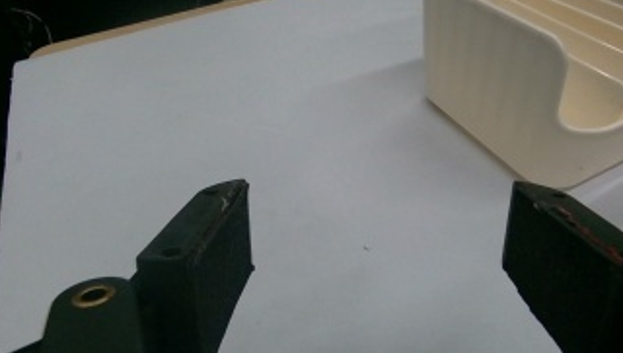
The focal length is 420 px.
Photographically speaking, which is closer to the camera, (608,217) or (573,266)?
(573,266)

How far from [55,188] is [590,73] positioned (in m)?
0.319

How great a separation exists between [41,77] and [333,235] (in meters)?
0.319

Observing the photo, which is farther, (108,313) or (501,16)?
(501,16)

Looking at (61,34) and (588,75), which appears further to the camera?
(61,34)

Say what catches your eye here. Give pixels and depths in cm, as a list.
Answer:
- rack (511,77): 21.2 cm

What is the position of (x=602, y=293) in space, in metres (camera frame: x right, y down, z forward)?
(0.049, 0.020, 0.068)

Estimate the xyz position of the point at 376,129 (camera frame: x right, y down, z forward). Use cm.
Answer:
(4.5, -3.2, 28.8)

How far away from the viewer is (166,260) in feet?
0.230

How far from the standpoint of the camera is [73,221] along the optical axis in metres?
0.252

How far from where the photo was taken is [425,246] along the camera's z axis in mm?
215

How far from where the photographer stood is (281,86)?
0.339 meters

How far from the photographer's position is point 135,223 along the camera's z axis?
0.807 ft

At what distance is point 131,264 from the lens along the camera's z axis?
0.739ft

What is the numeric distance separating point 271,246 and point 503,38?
6.27 inches

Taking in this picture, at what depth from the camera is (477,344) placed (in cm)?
17.5

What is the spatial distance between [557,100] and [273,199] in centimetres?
15.7

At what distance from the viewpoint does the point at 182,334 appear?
0.072 m
